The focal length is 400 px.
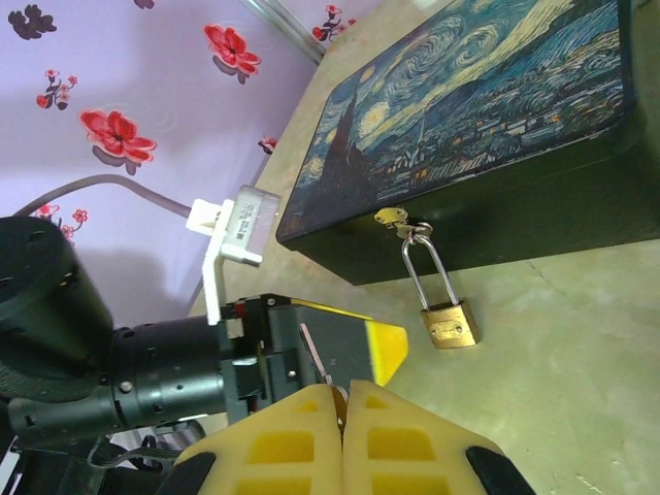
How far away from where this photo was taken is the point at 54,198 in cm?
61.0

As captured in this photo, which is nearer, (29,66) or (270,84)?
(29,66)

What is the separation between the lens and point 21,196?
1.936 feet

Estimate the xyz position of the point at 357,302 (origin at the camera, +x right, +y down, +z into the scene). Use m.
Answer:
(0.021, 0.047, 0.345)

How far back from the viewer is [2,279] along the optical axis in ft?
0.484

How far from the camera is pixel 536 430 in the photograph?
7.66 inches

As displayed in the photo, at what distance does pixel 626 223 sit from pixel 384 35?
52.0 centimetres

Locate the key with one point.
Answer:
(315, 356)

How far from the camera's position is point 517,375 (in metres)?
0.214

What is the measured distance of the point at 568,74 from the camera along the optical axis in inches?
6.79

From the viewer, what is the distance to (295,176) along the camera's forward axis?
0.594m

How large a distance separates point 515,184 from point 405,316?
0.140 m

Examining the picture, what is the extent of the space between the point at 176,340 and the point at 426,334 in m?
0.159

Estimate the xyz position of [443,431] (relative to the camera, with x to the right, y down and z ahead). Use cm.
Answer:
(1.9, 3.2, 6.9)

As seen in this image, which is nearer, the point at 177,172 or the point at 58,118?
the point at 58,118

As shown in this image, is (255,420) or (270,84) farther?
(270,84)

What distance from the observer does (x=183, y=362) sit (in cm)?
20.5

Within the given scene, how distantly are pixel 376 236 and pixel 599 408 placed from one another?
14.9 cm
